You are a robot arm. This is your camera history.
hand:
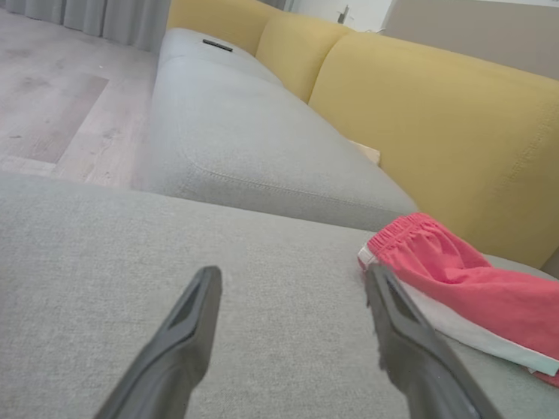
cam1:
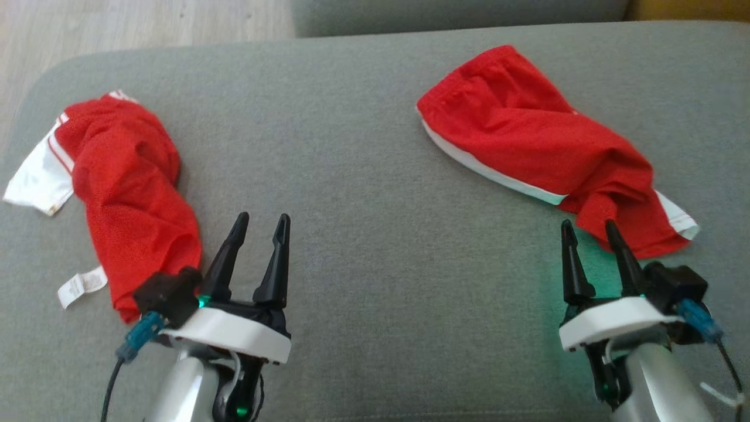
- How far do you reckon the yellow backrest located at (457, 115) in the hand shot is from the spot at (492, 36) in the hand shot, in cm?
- 57.7 cm
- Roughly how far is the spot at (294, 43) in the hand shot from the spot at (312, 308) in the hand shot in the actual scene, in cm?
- 195.8 cm
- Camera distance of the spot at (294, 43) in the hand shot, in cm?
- 200.3 cm
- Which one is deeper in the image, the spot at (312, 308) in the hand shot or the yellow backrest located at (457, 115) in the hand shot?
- the yellow backrest located at (457, 115) in the hand shot
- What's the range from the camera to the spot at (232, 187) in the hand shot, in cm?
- 62.5 cm
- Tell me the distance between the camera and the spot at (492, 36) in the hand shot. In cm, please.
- 121.5 cm
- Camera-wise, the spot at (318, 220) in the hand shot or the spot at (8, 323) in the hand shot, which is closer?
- the spot at (8, 323) in the hand shot
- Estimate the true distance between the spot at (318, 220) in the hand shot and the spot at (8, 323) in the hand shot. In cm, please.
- 54.6 cm
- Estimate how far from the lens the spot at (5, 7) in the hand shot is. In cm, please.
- 303.8 cm
